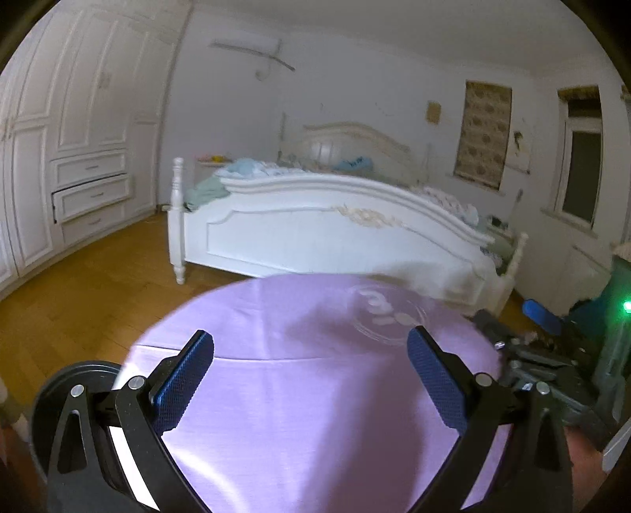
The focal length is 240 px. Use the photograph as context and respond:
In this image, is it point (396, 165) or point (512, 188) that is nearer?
point (512, 188)

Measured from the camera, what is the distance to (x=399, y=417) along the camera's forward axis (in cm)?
21.2

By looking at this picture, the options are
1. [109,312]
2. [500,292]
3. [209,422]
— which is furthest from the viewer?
[500,292]

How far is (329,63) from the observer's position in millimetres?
2291

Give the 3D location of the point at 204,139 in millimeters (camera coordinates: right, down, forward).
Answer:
(-1191, -1405, 2307)

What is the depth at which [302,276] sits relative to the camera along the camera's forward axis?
1.446ft

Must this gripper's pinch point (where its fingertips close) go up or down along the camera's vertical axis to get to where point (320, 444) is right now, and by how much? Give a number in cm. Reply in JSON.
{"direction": "down", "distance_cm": 13.2}

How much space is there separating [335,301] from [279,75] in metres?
3.240

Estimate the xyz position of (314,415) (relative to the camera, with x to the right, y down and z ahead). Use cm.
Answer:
(0.5, 15.1, 20.8)

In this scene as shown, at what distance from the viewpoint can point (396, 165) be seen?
2.695 metres

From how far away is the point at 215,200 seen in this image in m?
1.063

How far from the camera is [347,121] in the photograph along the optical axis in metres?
2.589

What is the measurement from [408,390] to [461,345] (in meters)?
0.149

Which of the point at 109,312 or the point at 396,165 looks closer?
the point at 109,312

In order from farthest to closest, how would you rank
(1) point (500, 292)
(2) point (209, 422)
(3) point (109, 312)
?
1. (1) point (500, 292)
2. (3) point (109, 312)
3. (2) point (209, 422)

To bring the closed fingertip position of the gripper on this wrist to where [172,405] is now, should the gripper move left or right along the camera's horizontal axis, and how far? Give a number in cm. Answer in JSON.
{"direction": "left", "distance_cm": 4.9}

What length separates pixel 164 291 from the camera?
1.154m

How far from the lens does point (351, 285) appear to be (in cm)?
44.4

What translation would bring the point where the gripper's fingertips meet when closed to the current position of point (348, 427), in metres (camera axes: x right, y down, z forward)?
(0.039, 0.127, 0.069)

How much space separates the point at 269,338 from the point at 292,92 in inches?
124.26

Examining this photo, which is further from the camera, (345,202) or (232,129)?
(232,129)

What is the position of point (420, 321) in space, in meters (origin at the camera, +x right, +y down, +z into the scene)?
(0.187, 0.097, 0.374)

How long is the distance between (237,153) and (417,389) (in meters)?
2.971

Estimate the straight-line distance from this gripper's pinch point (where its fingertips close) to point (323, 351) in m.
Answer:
0.179

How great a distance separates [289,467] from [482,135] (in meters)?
3.285

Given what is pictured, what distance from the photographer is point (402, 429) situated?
0.197 metres

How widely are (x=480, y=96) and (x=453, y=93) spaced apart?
375 millimetres
